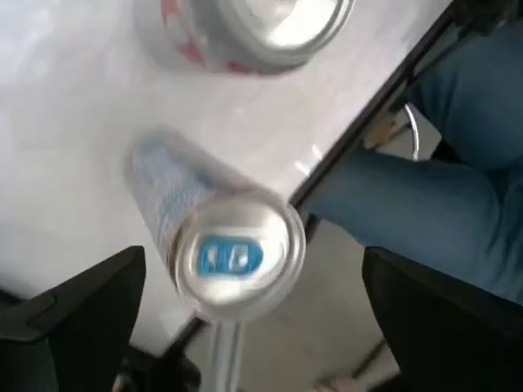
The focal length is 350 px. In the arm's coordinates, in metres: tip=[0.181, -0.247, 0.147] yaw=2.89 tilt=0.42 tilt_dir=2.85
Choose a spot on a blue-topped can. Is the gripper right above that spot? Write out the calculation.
Blue-topped can: pixel (221, 255)
Spot straight below the gripper: (228, 237)
Gap right in the image ≈ -0.002 m
Gap up in the image ≈ -0.007 m
Image right, in the arm's axes = (cos(yaw), sin(yaw)) = (cos(2.89), sin(2.89)) = (-0.969, 0.249)
Image up, in the arm's axes = (-sin(yaw), cos(yaw)) = (-0.249, -0.969)
Move = gap right × image right + gap up × image up = -0.002 × (-0.969, 0.249) + (-0.007) × (-0.249, -0.969) = (0.004, 0.006) m
Target = tip + move = (0.181, -0.247) + (0.004, 0.006) = (0.185, -0.241) m
Length of the move = √(0.004² + 0.006²) = 0.007 m
Lined up (within 0.02 m)? 0.007 < 0.02, so yes
